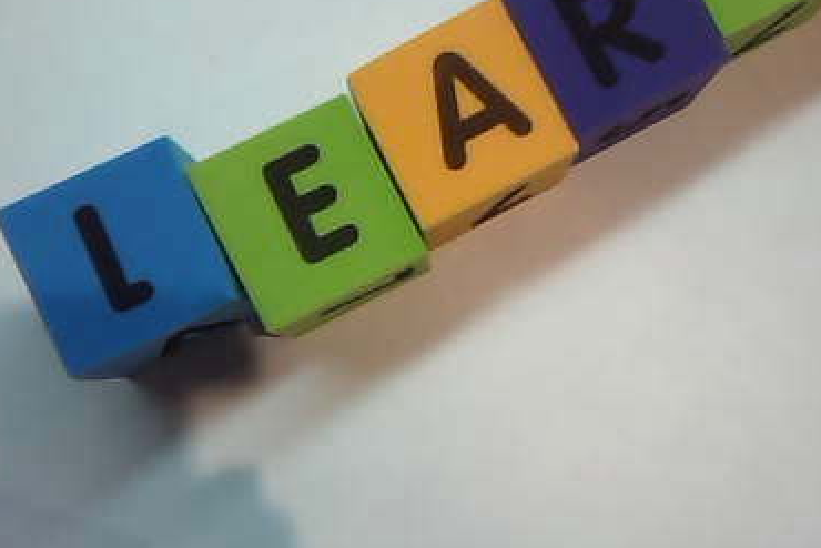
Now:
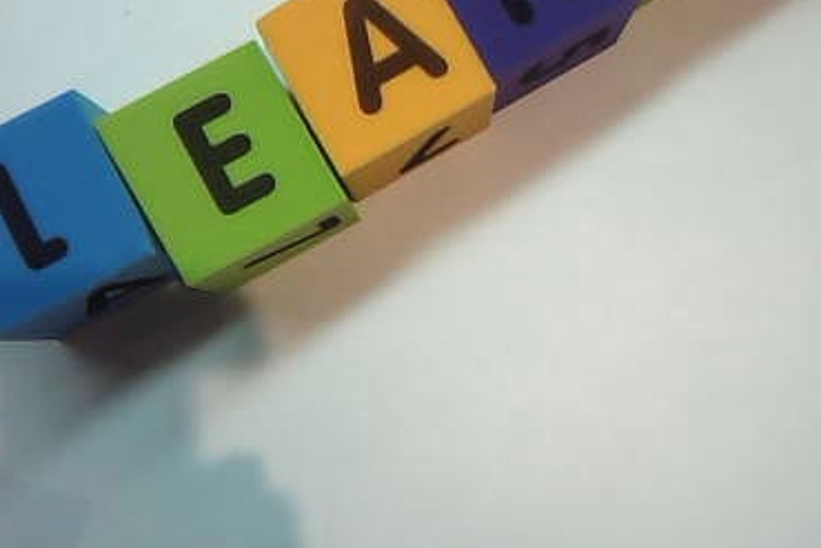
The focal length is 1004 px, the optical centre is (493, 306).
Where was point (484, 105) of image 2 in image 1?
[565, 163]
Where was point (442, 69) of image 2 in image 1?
[526, 128]
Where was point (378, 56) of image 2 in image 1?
[465, 113]
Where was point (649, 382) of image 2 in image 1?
[711, 443]
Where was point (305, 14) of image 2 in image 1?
[394, 70]
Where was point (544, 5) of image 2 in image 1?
[630, 69]
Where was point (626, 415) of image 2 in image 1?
[687, 476]
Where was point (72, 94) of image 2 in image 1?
[164, 140]
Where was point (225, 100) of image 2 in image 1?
[313, 152]
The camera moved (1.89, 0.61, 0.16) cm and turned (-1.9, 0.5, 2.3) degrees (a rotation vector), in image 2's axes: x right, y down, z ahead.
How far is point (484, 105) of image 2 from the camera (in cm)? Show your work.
Same point in image 1: (565, 163)
Lens distortion: small
Corrected for the turn = (565, 163) rotated by (1.9, -0.5, -2.3) degrees = (550, 126)
Disparity in x = 550 − 484 = 66 px
Pixels from centre = 550 − 493 = 57 px
Depth = (focal length × move right − pixels from centre × move ahead) ÷ disparity = (1004 × 1.89 − 57 × 0.16) ÷ 66 = (1897.56 − 9.12) ÷ 66 = 1888.44 ÷ 66 = 28.6 cm
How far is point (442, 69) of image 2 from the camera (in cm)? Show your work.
Same point in image 1: (526, 128)
Lens distortion: small
Corrected for the turn = (526, 128) rotated by (1.9, -0.5, -2.3) degrees = (510, 92)
Disparity in x = 510 − 442 = 68 px
Pixels from centre = 510 − 493 = 17 px
Depth = (focal length × move right − pixels from centre × move ahead) ÷ disparity = (1004 × 1.89 − 17 × 0.16) ÷ 68 = (1897.56 − 2.72) ÷ 68 = 1894.84 ÷ 68 = 27.9 cm
